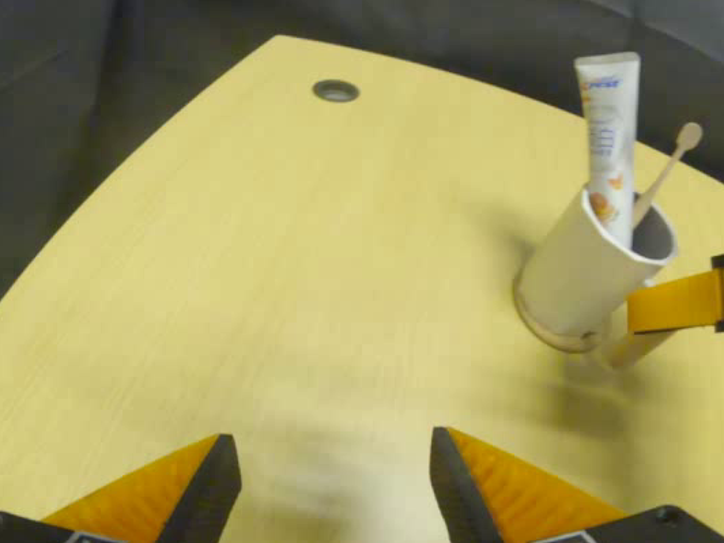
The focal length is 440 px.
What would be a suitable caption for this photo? A white cup holding a toothbrush and a tube stands on a pale yellow table in front of a gripper.
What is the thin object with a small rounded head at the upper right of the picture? It is a toothbrush.
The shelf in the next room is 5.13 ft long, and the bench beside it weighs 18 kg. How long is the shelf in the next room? The shelf in the next room is 5.13 ft long.
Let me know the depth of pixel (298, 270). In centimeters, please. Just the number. 32.5
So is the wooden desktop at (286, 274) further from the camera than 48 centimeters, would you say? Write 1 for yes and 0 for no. 0
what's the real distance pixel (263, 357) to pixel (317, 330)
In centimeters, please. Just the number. 4.4
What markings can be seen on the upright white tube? Blue lettering and small orange pictures
